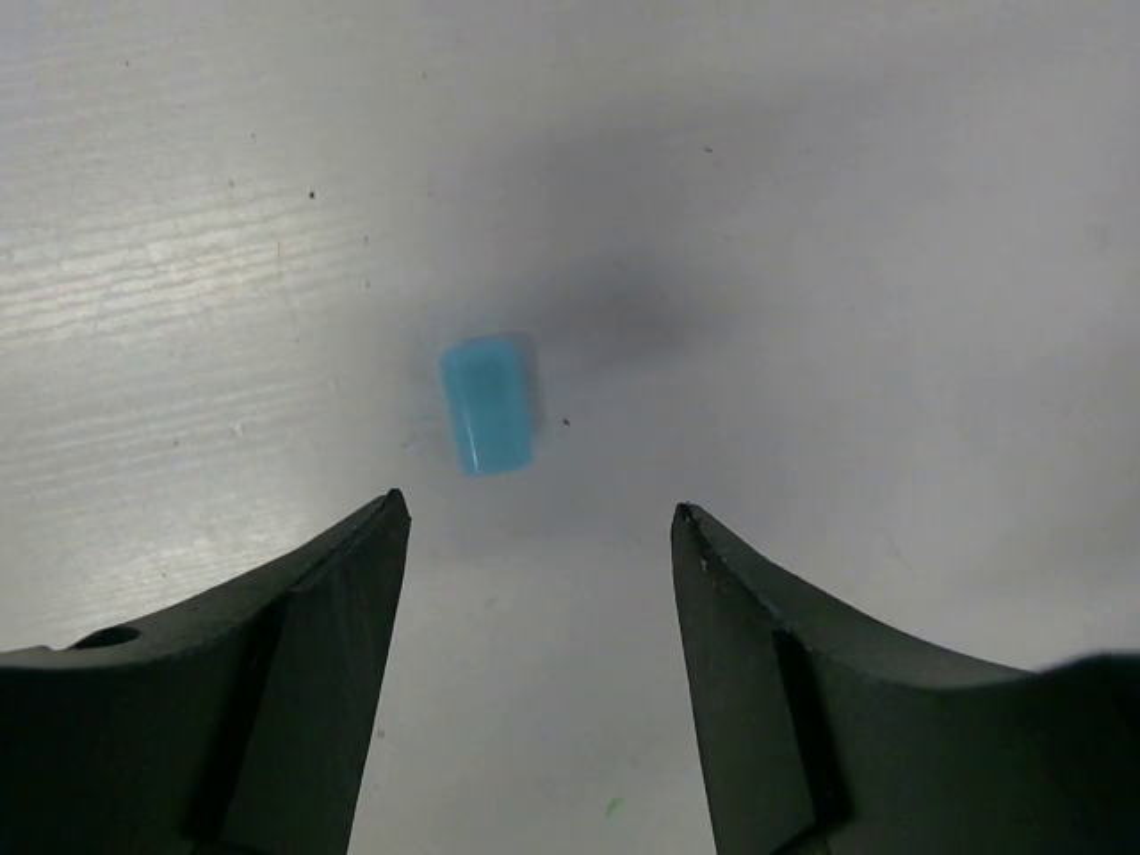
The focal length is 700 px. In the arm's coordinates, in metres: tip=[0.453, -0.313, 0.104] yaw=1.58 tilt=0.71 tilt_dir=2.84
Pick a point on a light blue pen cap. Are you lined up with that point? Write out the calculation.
Light blue pen cap: at (485, 382)
Going straight down, the gripper lands at: (492, 441)
Offset right in the image ≈ -0.002 m
Offset up in the image ≈ 0.018 m
Image right, in the arm's axes = (cos(yaw), sin(yaw)) = (cos(1.58), sin(1.58)) = (-0.009, 1.000)
Image up, in the arm's axes = (-sin(yaw), cos(yaw)) = (-1.000, -0.009)
Move = offset right × image right + offset up × image up = -0.002 × (-0.009, 1.000) + 0.018 × (-1.000, -0.009) = (-0.018, -0.002) m
New position = tip + move = (0.453, -0.313) + (-0.018, -0.002) = (0.435, -0.315) m
Distance to move = √((-0.018)² + (-0.002)²) = 0.018 m
Lined up (within 0.02 m)? 0.018 < 0.02, so yes
